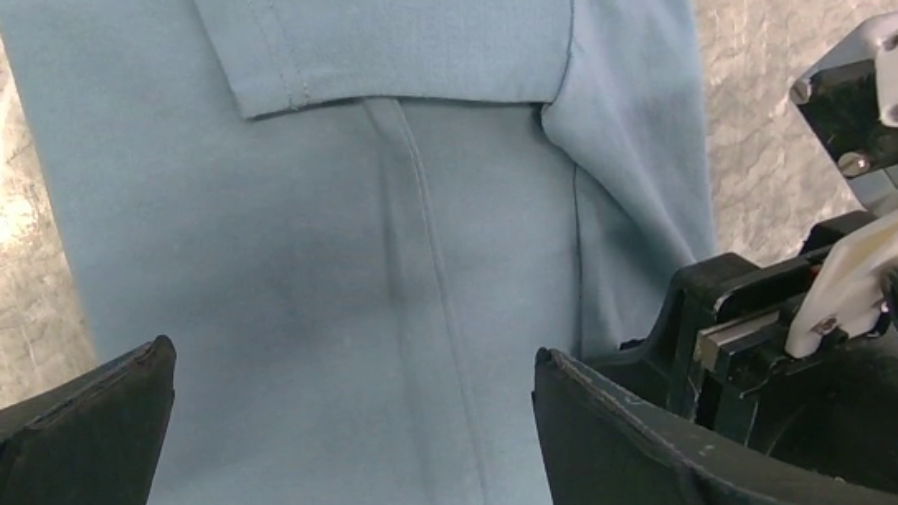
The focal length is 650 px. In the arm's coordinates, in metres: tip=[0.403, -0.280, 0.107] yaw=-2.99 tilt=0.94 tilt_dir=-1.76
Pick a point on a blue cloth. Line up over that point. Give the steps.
Blue cloth: pixel (370, 134)
Going straight down, the gripper lands at: (259, 327)
Offset right in the picture ≈ 0.040 m
Offset up in the picture ≈ 0.072 m
Picture right, in the arm's axes = (cos(yaw), sin(yaw)) = (cos(-2.99), sin(-2.99)) = (-0.989, -0.151)
Picture up, in the arm's axes = (-sin(yaw), cos(yaw)) = (0.151, -0.989)
Move = offset right × picture right + offset up × picture up = 0.040 × (-0.989, -0.151) + 0.072 × (0.151, -0.989) = (-0.029, -0.077) m
Goal = tip + move = (0.403, -0.280) + (-0.029, -0.077) = (0.374, -0.357) m
Length of the move = √((-0.029)² + (-0.077)²) = 0.082 m
Lined up before moving (within 0.02 m)? 0.082 ≥ 0.02, so no
